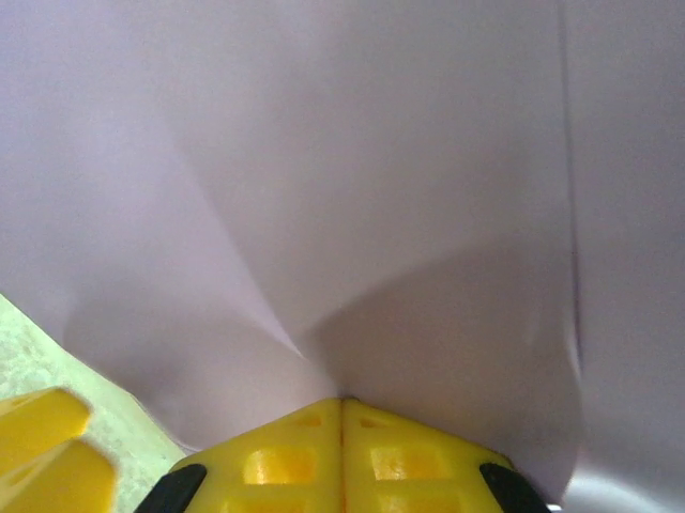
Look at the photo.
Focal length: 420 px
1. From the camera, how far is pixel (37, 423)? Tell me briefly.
Judging by eye, pixel (37, 423) is 13.5 cm from the camera.
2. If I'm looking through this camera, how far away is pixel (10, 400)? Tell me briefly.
Pixel (10, 400) lies at roughly 14.2 cm from the camera.
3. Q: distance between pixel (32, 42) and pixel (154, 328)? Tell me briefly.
Between pixel (32, 42) and pixel (154, 328), the distance is 7.3 cm.
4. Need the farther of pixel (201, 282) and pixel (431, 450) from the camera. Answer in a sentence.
Of pixel (201, 282) and pixel (431, 450), the more remote from the camera is pixel (201, 282).
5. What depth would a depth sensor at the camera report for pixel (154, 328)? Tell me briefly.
The camera is separated from pixel (154, 328) by 11.9 cm.
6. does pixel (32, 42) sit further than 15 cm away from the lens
No
